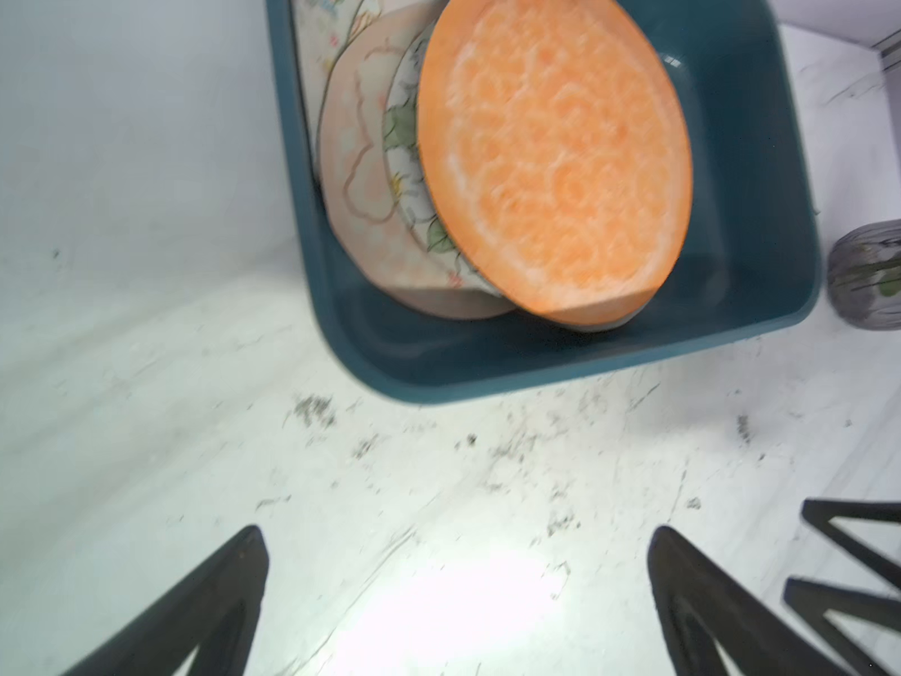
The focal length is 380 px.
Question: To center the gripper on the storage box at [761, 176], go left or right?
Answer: Right, I think.

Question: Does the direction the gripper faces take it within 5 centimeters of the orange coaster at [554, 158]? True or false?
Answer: False.

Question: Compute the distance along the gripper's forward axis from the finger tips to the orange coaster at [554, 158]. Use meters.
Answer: Still 0.198 meters.

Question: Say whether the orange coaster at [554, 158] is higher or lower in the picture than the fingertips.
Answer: The orange coaster at [554, 158] is higher in the picture.

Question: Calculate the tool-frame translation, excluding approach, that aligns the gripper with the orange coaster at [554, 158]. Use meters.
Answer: The alignment correction needed for the orange coaster at [554, 158] in the tool frame is 0.056 meters to the right and 0.072 meters up.

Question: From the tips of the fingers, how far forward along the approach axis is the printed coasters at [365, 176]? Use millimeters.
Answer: 174 millimeters more.

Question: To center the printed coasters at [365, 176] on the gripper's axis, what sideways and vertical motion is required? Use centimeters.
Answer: Move 5.9 centimeters to the left and 6.4 centimeters up.

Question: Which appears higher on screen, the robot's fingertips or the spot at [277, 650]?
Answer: The robot's fingertips are higher in the photo.

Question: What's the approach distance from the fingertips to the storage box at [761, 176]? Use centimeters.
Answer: The storage box at [761, 176]: 26.1 centimeters.

